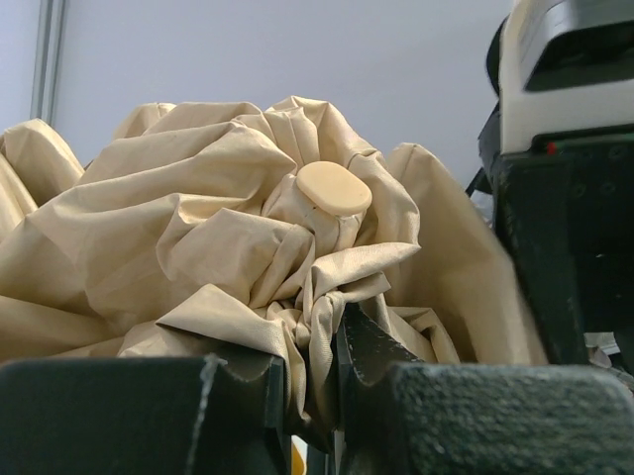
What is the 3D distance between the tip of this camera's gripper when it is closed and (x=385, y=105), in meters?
0.671

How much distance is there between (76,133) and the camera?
0.810 meters

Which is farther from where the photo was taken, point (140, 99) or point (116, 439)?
point (140, 99)

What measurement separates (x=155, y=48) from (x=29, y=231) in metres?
0.738

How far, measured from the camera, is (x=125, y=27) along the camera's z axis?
28.20 inches

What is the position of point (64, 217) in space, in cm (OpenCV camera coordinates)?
(-8.2, -0.9, 12.3)

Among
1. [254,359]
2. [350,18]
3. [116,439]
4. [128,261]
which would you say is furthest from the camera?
[350,18]

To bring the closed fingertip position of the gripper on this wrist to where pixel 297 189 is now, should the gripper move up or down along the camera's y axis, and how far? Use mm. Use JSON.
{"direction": "up", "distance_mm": 34}

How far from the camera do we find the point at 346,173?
0.128 m

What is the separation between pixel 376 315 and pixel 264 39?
28.23 inches

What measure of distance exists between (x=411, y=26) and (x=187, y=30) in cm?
40.7

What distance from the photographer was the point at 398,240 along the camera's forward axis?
129mm

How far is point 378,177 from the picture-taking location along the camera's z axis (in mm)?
134

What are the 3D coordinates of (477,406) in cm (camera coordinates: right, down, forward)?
(1.3, 1.4, 3.2)

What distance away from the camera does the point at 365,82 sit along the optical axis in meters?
0.728

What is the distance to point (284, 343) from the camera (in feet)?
0.288

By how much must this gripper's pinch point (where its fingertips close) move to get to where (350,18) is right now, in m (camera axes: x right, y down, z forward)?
(0.055, -0.416, 0.532)

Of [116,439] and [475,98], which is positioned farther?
[475,98]

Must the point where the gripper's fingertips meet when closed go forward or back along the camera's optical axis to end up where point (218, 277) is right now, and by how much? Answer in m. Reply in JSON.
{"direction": "back", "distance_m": 0.036}

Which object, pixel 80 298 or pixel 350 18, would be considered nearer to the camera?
pixel 80 298

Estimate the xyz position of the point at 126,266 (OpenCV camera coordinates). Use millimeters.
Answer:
(-62, 7, 124)

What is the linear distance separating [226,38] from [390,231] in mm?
719

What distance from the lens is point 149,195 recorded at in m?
0.128

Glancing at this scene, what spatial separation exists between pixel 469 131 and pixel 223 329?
2.527 ft

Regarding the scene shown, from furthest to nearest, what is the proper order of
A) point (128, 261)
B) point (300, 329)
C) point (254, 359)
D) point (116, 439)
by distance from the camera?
point (128, 261) > point (300, 329) > point (254, 359) > point (116, 439)

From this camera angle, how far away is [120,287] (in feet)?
0.411

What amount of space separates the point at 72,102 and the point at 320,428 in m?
0.916
